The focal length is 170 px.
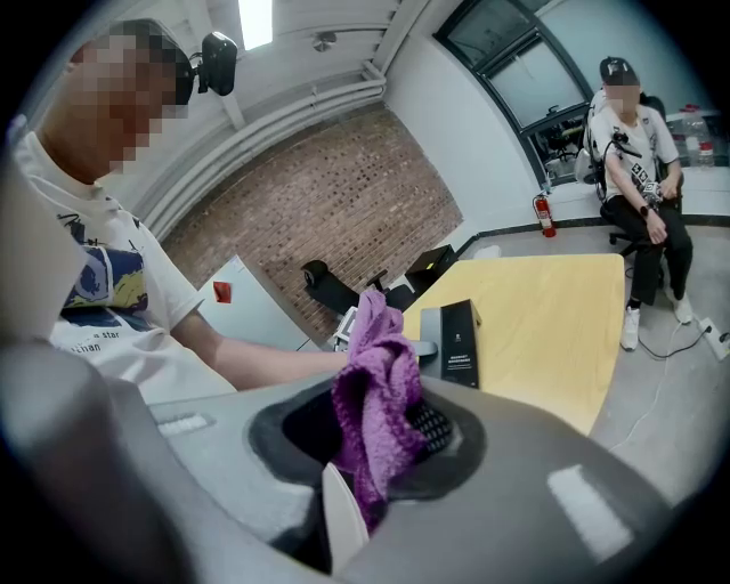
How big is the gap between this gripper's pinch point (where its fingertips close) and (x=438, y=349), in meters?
0.257

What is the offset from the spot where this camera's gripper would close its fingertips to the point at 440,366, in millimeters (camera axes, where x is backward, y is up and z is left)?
(-187, -89, -136)

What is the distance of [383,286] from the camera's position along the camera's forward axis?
6.642 feet

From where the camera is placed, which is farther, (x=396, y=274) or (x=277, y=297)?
(x=396, y=274)

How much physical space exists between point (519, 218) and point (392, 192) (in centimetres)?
154.2

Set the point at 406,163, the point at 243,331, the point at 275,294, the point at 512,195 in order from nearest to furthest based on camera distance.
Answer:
the point at 243,331 → the point at 275,294 → the point at 512,195 → the point at 406,163

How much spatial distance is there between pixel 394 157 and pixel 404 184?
37.7 centimetres

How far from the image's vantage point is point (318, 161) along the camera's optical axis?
63.87 inches

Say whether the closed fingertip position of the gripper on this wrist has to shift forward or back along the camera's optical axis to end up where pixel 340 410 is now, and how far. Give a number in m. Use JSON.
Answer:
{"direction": "back", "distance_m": 0.041}

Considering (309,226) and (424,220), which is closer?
(309,226)

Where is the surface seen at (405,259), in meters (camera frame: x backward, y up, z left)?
(-2.063, 0.379, -0.415)

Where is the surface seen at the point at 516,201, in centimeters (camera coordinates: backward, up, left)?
(-146.5, 99.6, -161.1)

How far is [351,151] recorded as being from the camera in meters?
1.711

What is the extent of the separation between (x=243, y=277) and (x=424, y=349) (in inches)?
49.19

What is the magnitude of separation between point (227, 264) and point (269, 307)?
43.2cm

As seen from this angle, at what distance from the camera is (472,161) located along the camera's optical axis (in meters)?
1.546

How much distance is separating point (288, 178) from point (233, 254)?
0.984 m

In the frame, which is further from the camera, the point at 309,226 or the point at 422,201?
the point at 422,201

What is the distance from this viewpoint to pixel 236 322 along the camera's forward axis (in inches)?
41.04

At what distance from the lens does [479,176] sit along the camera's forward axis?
63.67 inches

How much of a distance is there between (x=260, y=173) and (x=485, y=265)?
7.065ft

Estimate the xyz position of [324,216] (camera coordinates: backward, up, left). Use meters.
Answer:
(-1.722, 0.793, 0.499)

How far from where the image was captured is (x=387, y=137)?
1.796 meters

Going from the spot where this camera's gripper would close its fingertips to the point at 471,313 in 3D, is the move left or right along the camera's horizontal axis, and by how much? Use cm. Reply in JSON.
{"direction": "right", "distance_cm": 20.3}

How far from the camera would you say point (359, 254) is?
6.214 feet

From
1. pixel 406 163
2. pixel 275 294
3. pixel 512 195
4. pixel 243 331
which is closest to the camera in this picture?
pixel 243 331

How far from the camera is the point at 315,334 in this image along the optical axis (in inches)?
62.68
